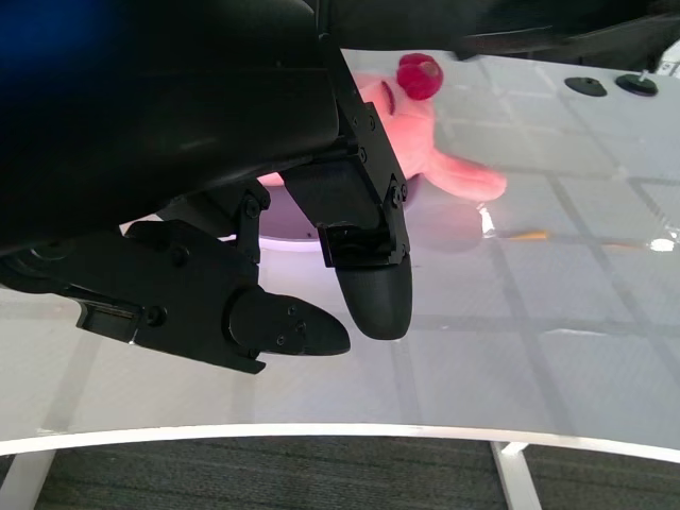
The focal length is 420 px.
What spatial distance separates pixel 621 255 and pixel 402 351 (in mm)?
218

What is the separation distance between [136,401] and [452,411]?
6.50 inches

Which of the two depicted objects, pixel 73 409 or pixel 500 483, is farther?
pixel 500 483

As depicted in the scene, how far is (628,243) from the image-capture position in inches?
13.88

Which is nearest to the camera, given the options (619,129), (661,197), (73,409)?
(73,409)

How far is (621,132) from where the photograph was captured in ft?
1.635

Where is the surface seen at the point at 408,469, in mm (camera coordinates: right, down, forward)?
(139, 477, 931)

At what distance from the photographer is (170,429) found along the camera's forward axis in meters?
0.205

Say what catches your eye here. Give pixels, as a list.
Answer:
- doll [436,159]

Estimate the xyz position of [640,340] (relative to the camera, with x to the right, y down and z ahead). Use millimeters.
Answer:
(198, 58, 281)

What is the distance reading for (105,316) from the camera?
3.28 inches

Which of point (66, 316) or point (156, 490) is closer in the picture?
point (66, 316)

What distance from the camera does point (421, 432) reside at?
22.2cm

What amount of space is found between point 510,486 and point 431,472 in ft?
0.554

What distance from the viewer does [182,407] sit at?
0.212m

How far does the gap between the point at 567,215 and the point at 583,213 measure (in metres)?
0.018

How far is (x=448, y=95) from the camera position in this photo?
50.6cm

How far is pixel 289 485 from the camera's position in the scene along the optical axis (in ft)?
2.886
